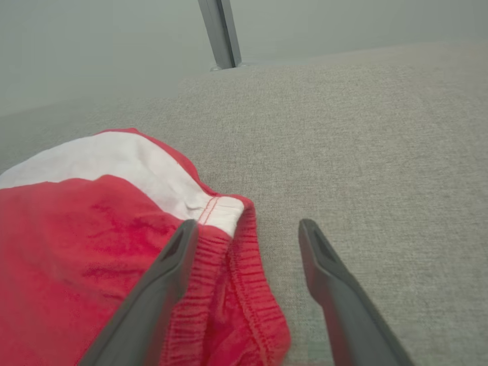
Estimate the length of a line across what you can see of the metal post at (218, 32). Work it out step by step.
Actual size ≈ 6.6 cm
Endpoints: (208, 36), (235, 28)
Size in pixels = √((235 - 208)² + (36 - 28)²) = 28 px
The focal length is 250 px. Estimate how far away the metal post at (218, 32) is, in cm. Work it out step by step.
Depth = focal length × actual size / size in pixels = 250 × 6.6 / 28 = 58.9 cm
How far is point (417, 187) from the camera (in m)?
0.15
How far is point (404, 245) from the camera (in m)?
0.13
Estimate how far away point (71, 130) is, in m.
0.29
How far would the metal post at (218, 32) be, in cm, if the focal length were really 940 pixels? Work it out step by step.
Depth = focal length × actual size / size in pixels = 940 × 6.6 / 28 = 221.6 cm
